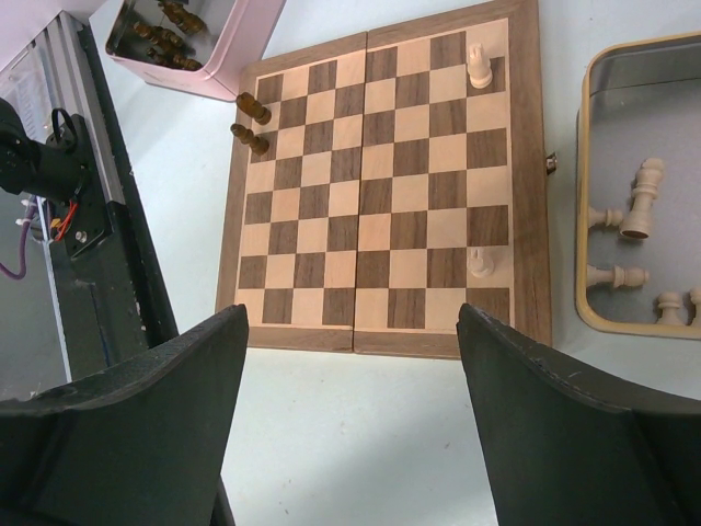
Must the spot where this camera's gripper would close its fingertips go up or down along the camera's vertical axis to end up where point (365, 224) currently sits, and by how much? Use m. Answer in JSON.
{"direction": "up", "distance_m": 0.051}

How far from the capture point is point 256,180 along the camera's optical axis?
40.6 cm

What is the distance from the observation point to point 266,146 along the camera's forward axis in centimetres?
40.5

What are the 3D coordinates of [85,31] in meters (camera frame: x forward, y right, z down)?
(0.644, -0.409, -0.356)

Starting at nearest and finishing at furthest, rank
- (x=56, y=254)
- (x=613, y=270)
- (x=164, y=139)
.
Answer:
(x=613, y=270)
(x=164, y=139)
(x=56, y=254)

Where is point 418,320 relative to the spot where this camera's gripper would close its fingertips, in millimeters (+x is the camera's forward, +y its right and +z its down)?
(170, 49, 24)

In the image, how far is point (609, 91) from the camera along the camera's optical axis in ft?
1.029

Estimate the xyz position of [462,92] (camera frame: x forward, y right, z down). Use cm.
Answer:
(33.9, 8.5, -13.7)

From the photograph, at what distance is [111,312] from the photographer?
0.482m

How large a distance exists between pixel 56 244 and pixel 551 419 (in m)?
0.629

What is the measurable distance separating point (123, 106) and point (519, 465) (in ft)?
2.041

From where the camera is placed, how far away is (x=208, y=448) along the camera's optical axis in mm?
109

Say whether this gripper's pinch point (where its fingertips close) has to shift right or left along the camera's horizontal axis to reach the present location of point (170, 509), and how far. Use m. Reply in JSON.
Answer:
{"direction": "left", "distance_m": 0.037}

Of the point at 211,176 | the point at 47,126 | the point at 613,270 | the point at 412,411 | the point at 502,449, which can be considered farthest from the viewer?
the point at 47,126

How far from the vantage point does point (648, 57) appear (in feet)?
0.908

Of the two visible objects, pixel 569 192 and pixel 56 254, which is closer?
pixel 569 192

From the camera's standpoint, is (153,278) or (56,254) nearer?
(153,278)

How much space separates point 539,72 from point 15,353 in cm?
66.3

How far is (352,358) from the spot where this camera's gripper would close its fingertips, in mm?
221

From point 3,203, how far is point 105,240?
0.249 m

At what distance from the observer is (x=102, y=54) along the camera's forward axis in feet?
1.980

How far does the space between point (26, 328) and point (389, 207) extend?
1.658 feet

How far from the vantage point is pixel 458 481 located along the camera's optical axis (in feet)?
1.021

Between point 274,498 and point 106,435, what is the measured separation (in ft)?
1.144

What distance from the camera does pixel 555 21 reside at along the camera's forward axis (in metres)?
0.344

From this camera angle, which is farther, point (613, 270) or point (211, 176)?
point (211, 176)

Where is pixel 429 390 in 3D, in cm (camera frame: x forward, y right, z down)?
(33.1, 5.8, 9.7)
